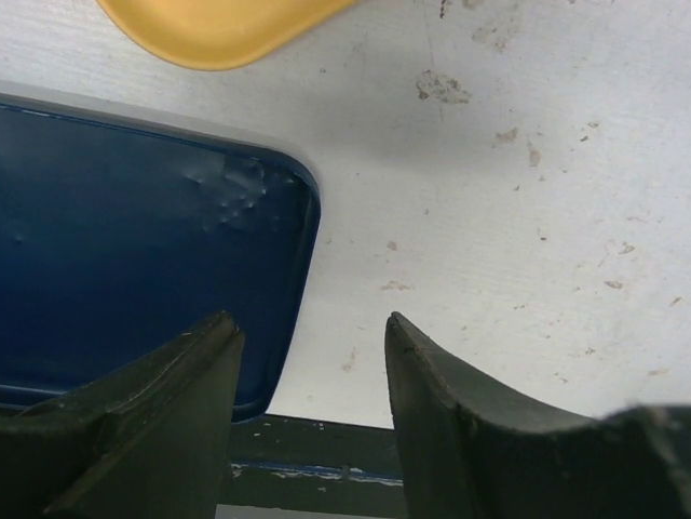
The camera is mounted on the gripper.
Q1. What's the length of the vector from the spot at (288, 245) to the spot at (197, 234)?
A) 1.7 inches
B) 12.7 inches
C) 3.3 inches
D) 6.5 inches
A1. A

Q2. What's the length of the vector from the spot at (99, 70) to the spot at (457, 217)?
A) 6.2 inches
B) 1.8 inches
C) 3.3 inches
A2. A

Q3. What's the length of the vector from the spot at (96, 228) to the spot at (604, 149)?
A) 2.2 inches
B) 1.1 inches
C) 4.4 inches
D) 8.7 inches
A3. D

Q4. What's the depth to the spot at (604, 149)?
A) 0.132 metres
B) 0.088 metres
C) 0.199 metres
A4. C

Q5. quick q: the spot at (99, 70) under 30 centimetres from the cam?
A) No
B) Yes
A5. B

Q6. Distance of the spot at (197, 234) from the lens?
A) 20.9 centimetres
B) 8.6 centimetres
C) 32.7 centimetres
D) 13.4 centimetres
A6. A

